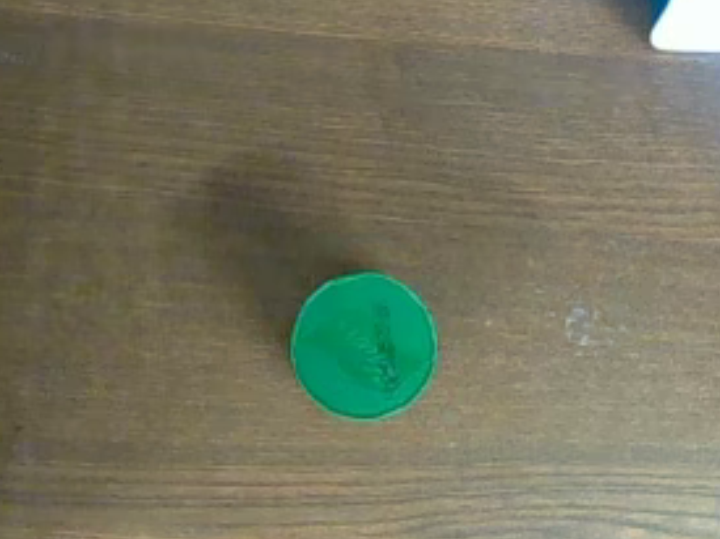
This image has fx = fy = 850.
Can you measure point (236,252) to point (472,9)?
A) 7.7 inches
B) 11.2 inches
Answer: A
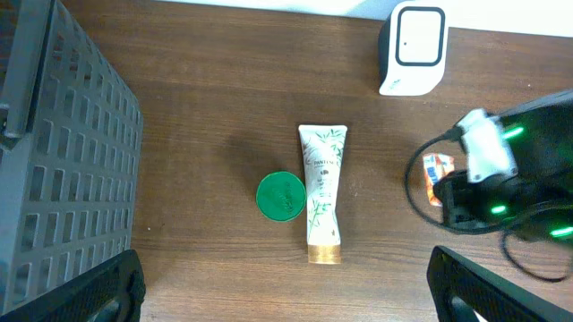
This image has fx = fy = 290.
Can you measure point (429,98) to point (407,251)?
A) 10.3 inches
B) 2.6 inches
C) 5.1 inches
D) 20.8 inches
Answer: A
